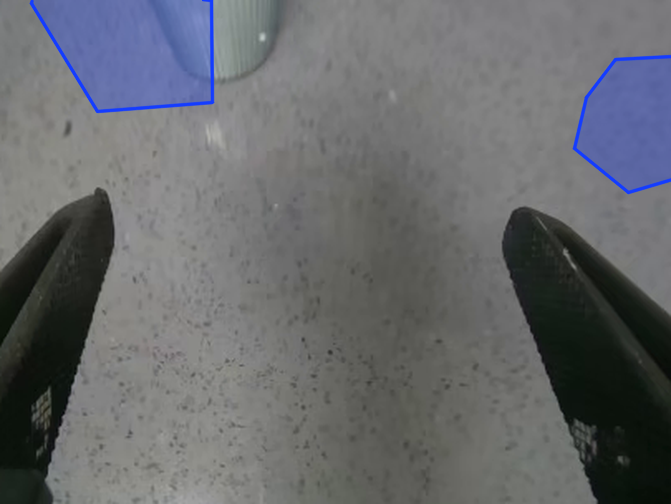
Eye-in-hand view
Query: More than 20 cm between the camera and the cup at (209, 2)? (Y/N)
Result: Y
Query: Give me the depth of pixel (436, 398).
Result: Its depth is about 31.0 cm.
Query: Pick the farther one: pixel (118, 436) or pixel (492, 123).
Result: Pixel (492, 123) is farther.
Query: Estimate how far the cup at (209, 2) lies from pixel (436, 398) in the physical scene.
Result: I get 24.5 cm.
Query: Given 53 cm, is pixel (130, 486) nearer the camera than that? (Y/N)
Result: Y
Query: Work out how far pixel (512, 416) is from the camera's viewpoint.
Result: Depth: 31.2 cm.
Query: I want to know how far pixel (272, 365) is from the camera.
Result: Maybe 30.5 cm.
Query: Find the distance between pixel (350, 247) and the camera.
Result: 32.7 cm, roughly.
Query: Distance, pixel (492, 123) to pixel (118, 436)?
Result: About 29.6 cm apart.
